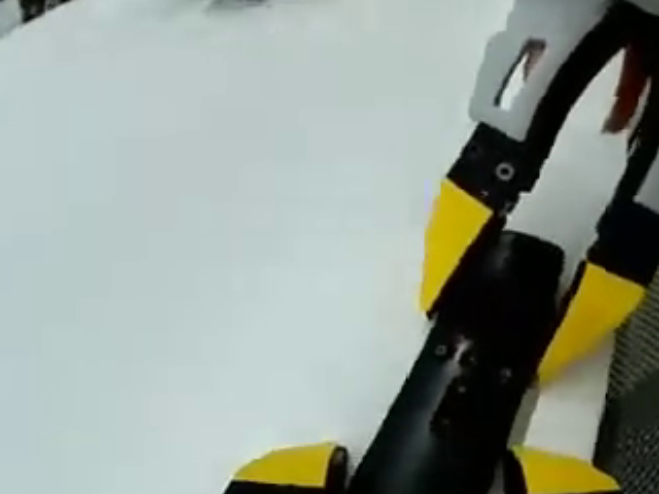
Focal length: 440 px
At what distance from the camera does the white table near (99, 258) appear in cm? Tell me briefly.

It's about 20.6 cm away.

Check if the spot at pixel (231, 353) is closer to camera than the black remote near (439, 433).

no

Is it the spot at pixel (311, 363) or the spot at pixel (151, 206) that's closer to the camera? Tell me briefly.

The spot at pixel (311, 363), it seems.

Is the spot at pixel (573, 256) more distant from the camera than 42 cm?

no

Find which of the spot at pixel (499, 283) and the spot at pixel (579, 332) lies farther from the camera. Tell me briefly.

That would be the spot at pixel (499, 283).

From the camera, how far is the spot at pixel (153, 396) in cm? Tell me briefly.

Around 15.4 cm.

